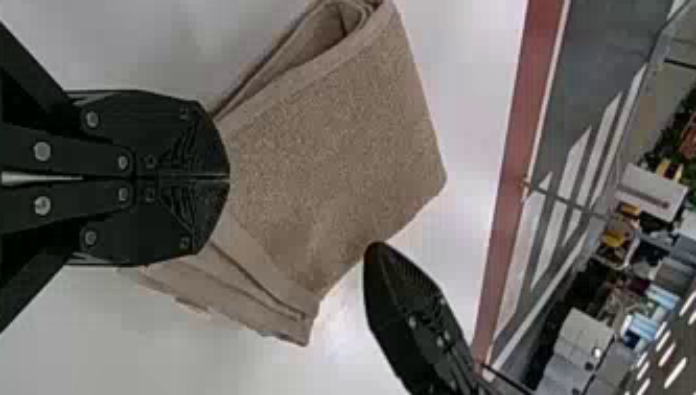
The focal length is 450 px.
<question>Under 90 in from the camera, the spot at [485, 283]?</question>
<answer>No</answer>
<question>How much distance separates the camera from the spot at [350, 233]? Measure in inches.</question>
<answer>12.3 in, roughly.</answer>
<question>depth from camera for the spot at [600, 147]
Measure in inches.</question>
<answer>205.3 in.</answer>
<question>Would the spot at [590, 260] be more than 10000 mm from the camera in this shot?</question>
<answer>No</answer>
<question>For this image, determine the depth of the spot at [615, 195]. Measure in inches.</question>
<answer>That's 284.9 in.</answer>
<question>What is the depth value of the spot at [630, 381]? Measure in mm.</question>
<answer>The camera is 7523 mm from the spot at [630, 381].</answer>
